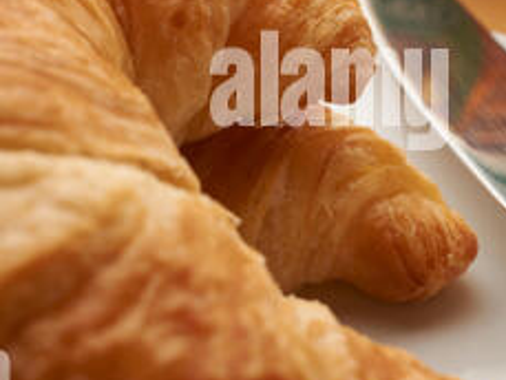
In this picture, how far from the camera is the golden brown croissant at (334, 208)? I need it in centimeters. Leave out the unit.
40.1
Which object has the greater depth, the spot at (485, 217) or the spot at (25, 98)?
spot at (485, 217)
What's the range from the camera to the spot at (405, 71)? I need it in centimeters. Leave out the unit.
46.5
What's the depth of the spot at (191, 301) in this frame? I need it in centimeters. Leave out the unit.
30.7
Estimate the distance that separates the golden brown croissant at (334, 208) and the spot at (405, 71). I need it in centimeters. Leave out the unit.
7.2
